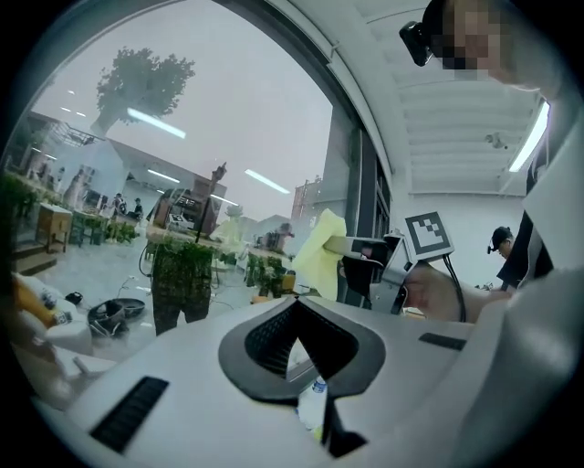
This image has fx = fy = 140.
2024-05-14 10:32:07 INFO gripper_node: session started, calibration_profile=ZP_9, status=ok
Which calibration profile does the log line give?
The log line gives the calibration profile as ZP_9.
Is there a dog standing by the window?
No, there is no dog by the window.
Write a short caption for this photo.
Wiping a large window with a hand-held gripper
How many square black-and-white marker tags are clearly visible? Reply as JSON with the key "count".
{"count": 1}
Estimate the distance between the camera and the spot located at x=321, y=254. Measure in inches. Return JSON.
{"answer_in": 8.9}
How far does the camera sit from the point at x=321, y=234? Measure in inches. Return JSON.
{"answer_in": 8.8}
